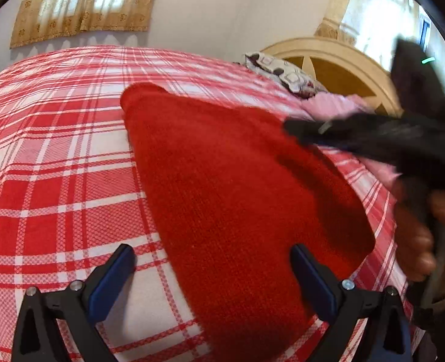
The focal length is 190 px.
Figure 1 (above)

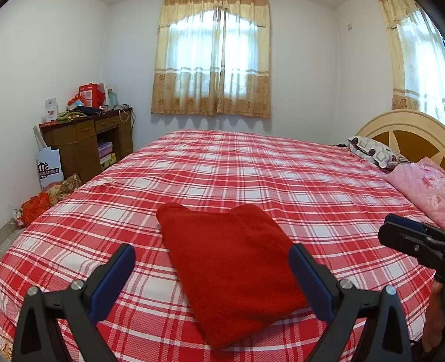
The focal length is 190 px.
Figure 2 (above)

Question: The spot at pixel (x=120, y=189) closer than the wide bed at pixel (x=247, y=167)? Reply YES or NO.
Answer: YES.

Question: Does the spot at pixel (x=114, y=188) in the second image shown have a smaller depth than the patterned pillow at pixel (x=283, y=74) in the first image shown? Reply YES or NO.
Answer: YES.

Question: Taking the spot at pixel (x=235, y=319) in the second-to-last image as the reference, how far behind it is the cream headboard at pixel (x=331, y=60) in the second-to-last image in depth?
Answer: 809 millimetres.

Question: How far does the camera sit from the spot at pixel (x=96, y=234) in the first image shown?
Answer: 101 millimetres.

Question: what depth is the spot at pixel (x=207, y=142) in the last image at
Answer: 1088 millimetres.

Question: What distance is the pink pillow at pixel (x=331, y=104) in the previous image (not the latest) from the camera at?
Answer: 638 millimetres.

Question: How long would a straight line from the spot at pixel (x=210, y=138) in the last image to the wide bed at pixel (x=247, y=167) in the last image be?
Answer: 531 millimetres.

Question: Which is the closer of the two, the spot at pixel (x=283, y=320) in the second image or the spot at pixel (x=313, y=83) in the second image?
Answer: The spot at pixel (x=283, y=320) in the second image.

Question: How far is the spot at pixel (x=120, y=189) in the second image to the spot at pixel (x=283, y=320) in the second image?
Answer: 506 millimetres.

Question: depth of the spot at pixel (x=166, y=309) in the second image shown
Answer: 200 millimetres.

